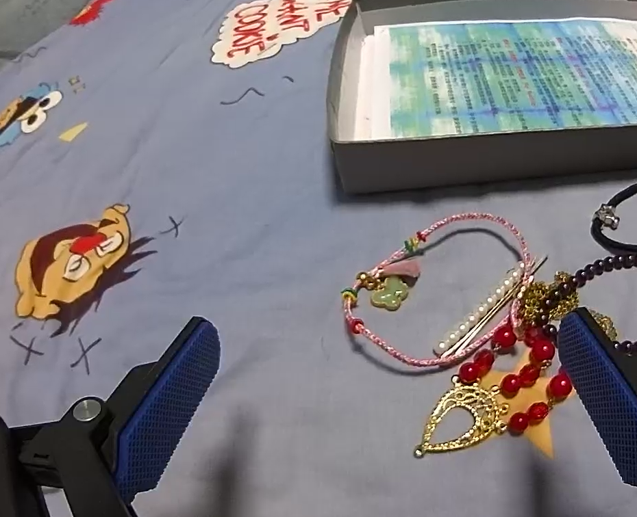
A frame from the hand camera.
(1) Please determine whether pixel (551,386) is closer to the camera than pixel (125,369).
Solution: Yes.
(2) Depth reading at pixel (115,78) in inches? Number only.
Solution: 14.3
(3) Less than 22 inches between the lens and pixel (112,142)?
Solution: Yes.
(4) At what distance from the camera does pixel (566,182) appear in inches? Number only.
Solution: 7.4
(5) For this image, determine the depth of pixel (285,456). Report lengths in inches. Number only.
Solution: 5.9
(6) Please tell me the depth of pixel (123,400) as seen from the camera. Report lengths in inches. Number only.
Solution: 3.2
